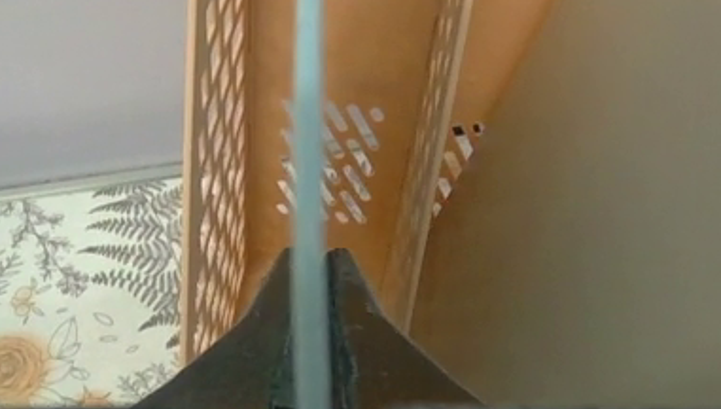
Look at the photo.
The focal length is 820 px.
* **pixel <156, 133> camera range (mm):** 558
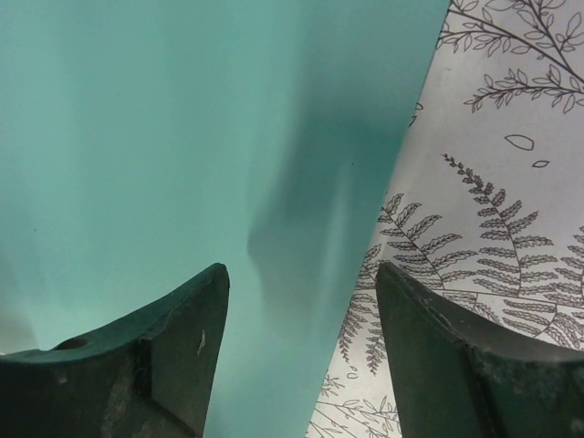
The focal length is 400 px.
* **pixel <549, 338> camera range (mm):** 135
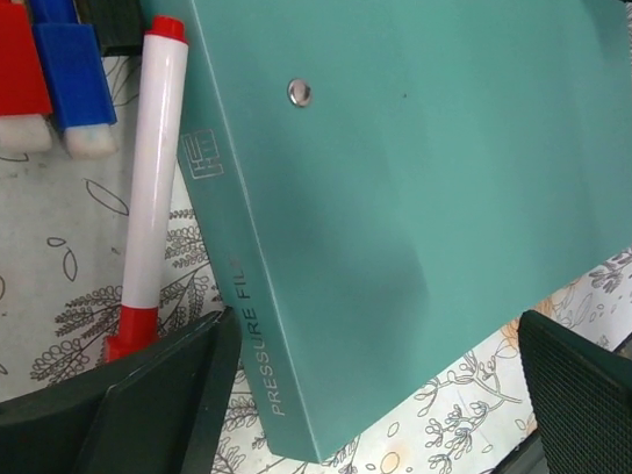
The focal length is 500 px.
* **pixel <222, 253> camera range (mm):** 147
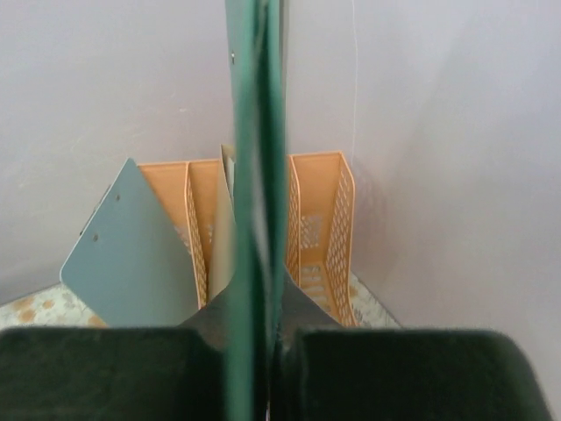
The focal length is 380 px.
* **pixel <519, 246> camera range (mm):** 433
